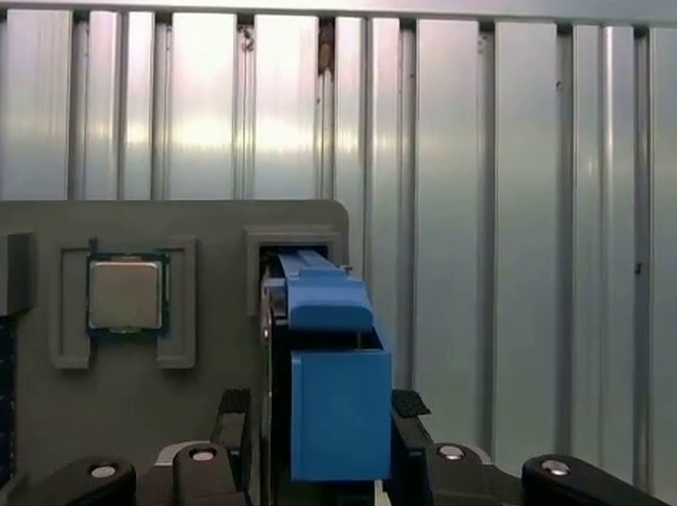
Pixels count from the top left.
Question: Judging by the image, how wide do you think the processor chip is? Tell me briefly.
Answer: 0.03 m, roughly.

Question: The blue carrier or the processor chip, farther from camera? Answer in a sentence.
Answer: The processor chip, it's more distant.

